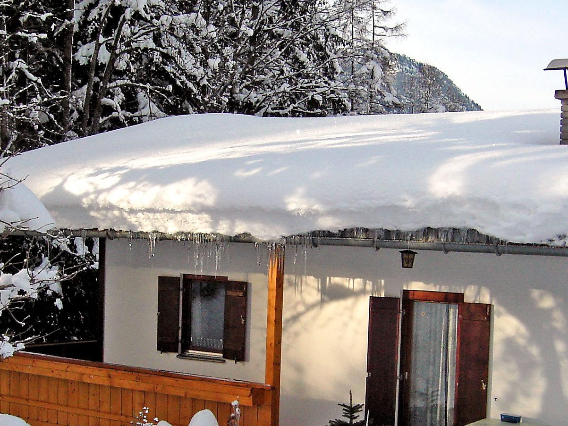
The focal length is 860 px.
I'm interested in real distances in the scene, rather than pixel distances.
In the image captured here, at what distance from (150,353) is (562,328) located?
482cm

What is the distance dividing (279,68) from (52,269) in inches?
514

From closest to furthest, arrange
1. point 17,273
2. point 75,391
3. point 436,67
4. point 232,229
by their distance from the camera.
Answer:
point 17,273
point 232,229
point 75,391
point 436,67

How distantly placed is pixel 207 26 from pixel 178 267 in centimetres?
805

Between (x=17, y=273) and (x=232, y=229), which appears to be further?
(x=232, y=229)

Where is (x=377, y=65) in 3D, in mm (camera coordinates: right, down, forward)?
(2346, -3670, 21670)

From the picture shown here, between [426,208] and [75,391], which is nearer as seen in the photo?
[426,208]

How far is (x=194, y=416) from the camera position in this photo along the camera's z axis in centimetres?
801

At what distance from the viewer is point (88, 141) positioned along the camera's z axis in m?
12.0

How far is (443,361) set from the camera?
833 centimetres

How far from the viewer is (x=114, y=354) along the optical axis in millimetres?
10377

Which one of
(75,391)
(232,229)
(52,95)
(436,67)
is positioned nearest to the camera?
(232,229)

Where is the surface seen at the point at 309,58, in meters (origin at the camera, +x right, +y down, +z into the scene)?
(0.56, -3.42, 19.25)

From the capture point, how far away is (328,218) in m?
7.04

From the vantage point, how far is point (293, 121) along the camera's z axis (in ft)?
41.4

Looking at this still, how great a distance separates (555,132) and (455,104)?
88.3ft

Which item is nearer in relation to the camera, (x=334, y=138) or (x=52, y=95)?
(x=334, y=138)

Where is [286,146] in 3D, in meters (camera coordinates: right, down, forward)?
(0.02, -0.71, 9.25)

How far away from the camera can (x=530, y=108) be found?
1190 cm

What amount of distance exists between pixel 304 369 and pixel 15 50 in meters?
8.34

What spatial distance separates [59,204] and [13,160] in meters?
2.56

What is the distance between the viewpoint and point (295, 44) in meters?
19.1

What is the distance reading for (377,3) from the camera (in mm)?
22476
